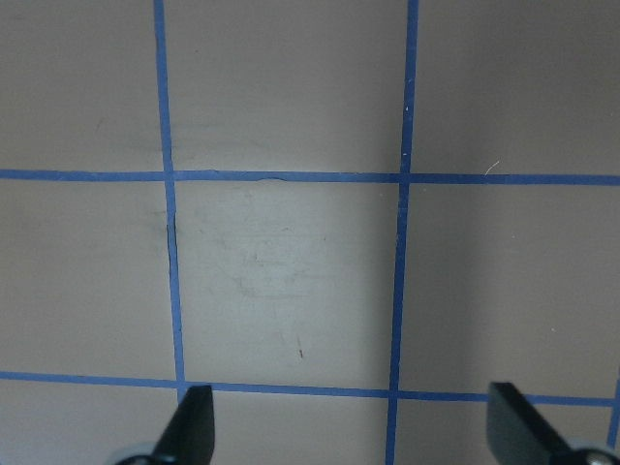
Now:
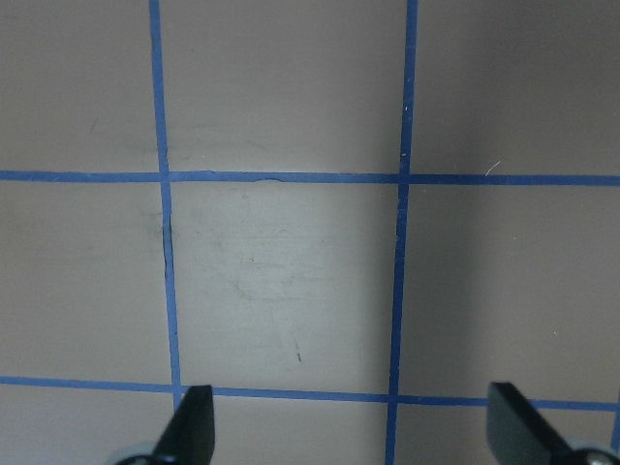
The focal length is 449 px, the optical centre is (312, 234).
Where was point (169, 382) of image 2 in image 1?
[173, 377]
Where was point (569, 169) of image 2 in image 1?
[567, 168]
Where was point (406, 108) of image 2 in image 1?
[407, 109]
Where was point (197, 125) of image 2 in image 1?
[200, 125]
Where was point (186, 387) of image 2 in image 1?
[189, 383]
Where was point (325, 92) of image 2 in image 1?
[327, 92]
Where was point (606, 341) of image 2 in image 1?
[604, 338]
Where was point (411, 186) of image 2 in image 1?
[411, 185]
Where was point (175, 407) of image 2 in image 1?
[177, 404]
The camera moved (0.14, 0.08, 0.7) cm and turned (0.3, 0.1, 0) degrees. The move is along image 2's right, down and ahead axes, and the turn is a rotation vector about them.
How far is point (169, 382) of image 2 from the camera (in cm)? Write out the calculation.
In image 1: (173, 377)
Lens distortion: small
Without the rotation = (173, 377) rotated by (-0.3, -0.1, 0) degrees = (172, 380)
Disparity in x = 172 − 169 = 3 px, too small to triangulate
Depth by eye ≈ 49.9 cm
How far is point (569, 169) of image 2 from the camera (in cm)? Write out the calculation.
In image 1: (567, 168)
Lens distortion: small
Without the rotation = (567, 168) rotated by (-0.3, -0.1, 0) degrees = (566, 170)
Disparity in x = 566 − 569 = -3 px, too small to triangulate
Depth by eye ≈ 42.5 cm
